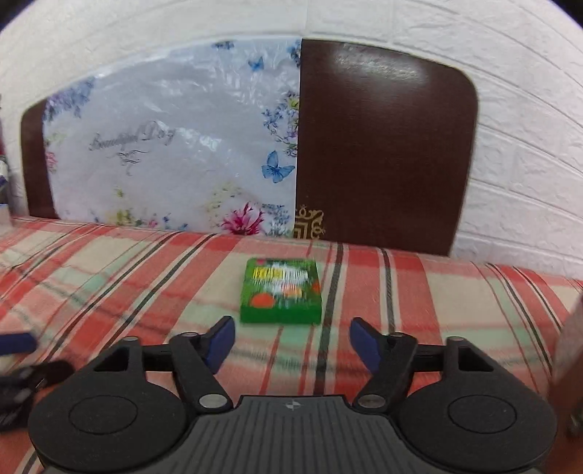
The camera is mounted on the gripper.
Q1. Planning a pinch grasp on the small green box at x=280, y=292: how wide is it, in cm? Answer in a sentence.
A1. From the image, the width of the small green box at x=280, y=292 is estimated at 6 cm.

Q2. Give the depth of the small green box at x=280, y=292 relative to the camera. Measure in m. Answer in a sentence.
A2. The camera sees the small green box at x=280, y=292 at a depth of 0.19 m.

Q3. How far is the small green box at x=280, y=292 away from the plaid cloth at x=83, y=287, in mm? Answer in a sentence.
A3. The 3D distance between the small green box at x=280, y=292 and the plaid cloth at x=83, y=287 comes to 187 mm.

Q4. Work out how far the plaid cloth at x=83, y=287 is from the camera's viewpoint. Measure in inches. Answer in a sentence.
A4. The camera sees the plaid cloth at x=83, y=287 at a depth of 8 in.

